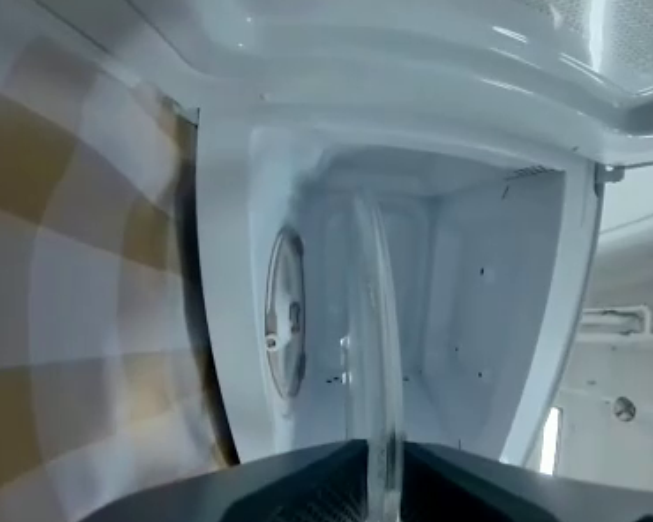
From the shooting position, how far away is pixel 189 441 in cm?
13.0

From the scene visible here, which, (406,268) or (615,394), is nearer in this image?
(406,268)

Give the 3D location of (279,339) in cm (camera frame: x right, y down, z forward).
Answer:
(-4.3, 6.9, 23.4)

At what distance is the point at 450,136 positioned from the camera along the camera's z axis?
125 mm

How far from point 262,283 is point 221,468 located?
13.8 cm

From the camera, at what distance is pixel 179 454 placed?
0.12m

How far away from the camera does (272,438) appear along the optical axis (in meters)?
0.15

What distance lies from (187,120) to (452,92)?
12.3cm

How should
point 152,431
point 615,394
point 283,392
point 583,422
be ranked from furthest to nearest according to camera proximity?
point 583,422
point 615,394
point 283,392
point 152,431

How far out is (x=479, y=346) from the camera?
0.817 ft

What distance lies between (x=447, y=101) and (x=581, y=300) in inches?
6.02

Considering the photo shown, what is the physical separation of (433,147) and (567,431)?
3.90m

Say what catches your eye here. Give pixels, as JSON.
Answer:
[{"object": "plate", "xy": [376, 367]}]

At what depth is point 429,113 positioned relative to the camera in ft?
0.38

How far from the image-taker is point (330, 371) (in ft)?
1.33

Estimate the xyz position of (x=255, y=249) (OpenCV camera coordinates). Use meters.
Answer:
(-0.037, -0.006, 0.142)

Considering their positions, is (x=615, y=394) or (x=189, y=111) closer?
(x=189, y=111)

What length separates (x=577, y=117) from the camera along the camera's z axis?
0.08m
